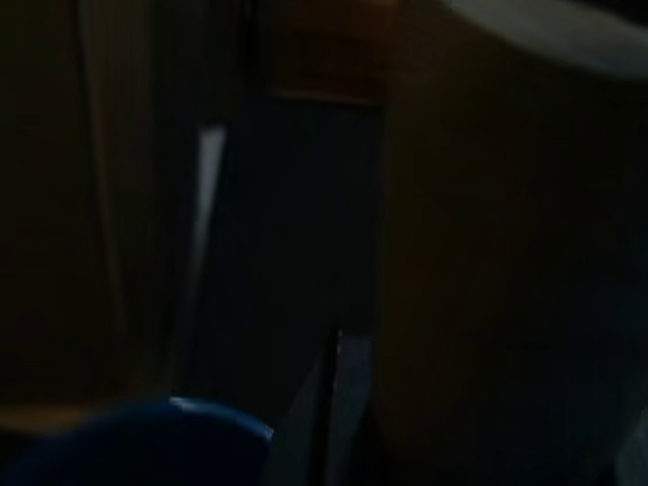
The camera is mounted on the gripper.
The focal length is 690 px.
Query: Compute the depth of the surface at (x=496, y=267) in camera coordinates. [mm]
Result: 61
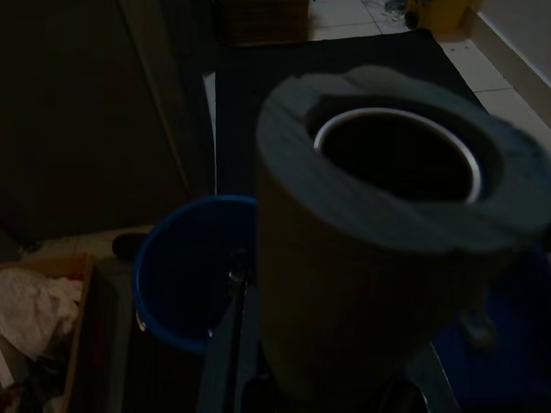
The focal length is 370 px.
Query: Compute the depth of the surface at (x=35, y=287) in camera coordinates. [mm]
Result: 778
